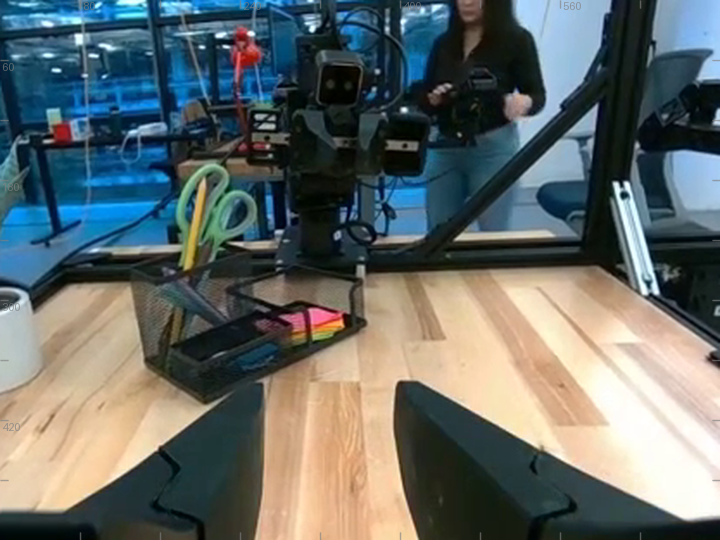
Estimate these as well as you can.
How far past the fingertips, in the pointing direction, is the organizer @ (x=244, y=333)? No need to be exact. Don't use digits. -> thirty-nine centimetres
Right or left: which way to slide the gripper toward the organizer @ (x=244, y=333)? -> left
